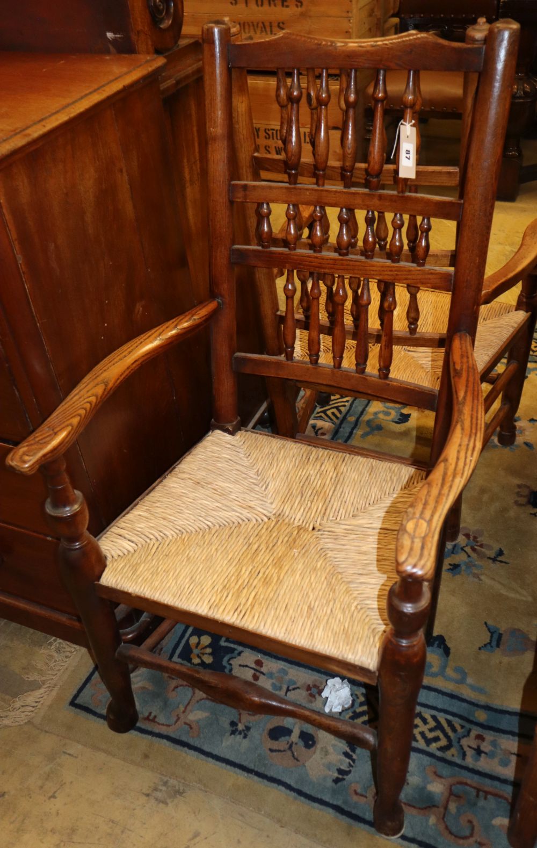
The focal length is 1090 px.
What depth would a depth sensor at the camera report for the chair front leg located at (x=86, y=594) (meters)? Number only.
1.69
How big is the auction tag located at (x=407, y=152) along its longest side (meters)? Number only.
0.08
Does the auction tag located at (x=407, y=152) measure less than 0.05m from side to side? (Y/N)
Y
